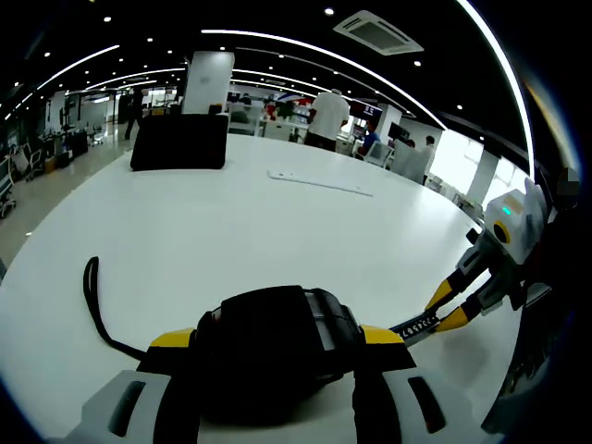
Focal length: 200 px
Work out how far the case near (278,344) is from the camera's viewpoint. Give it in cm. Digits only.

6.1

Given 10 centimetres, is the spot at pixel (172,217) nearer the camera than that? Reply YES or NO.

NO

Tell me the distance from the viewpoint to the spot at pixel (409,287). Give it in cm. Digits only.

23.2

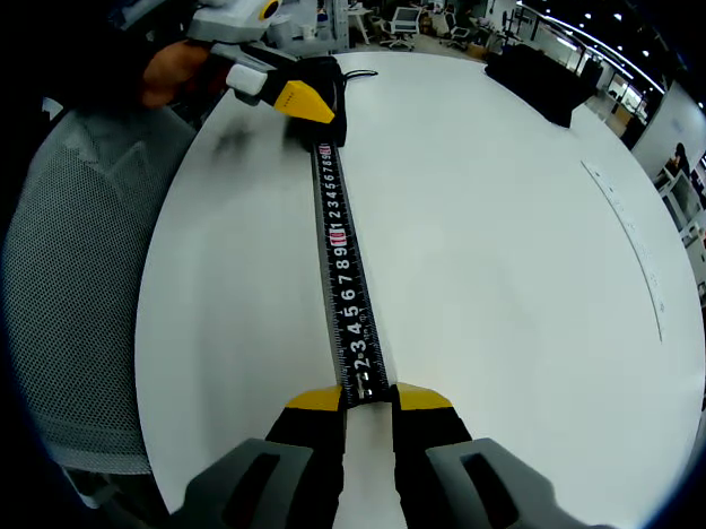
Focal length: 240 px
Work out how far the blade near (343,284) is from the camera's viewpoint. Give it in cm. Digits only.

13.5

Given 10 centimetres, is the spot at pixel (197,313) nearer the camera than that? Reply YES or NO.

NO

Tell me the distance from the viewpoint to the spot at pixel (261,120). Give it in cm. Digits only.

25.8

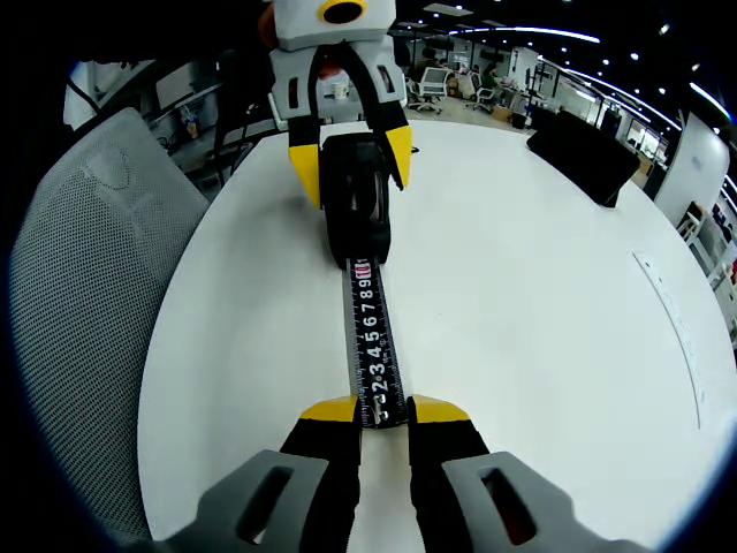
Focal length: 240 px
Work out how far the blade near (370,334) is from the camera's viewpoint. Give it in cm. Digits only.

13.9

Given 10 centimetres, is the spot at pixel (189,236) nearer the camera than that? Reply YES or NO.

NO

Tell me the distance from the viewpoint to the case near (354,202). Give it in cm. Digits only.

14.8

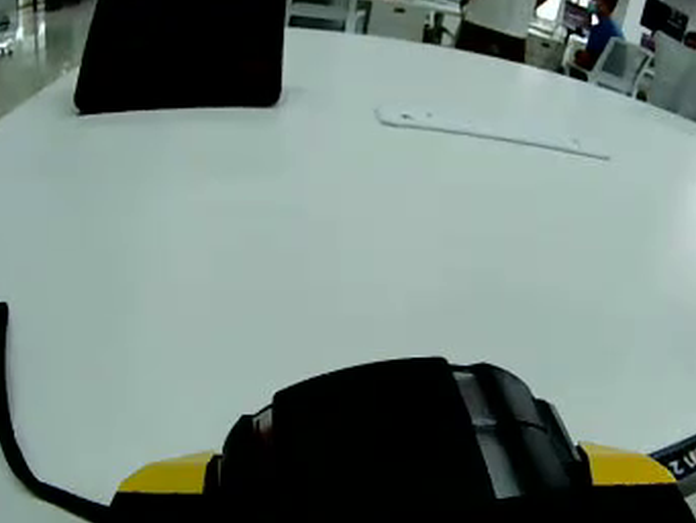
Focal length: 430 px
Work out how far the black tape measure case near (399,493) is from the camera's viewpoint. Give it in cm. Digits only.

6.3

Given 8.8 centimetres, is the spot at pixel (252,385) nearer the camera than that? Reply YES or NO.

NO

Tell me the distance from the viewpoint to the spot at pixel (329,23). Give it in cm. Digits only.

260.0

